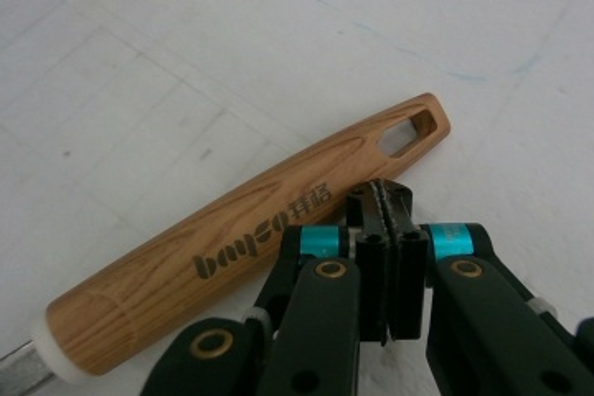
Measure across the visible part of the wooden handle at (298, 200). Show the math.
True span ≈ 12.4 cm
Endpoints: (60, 347), (443, 112)
Apparent span = sqrt((443 - 60)^2 + (347 - 112)^2) = 449 px
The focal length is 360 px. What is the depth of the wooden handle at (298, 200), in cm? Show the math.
Distance = focal length * true span / apparent span = 360 * 12.4 / 449 = 9.9 cm
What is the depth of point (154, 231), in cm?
10.6
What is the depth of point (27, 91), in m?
0.12
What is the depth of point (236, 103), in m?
0.12
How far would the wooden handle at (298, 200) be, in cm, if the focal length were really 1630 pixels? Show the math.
Distance = focal length * true span / apparent span = 1630 * 12.4 / 449 = 45.0 cm
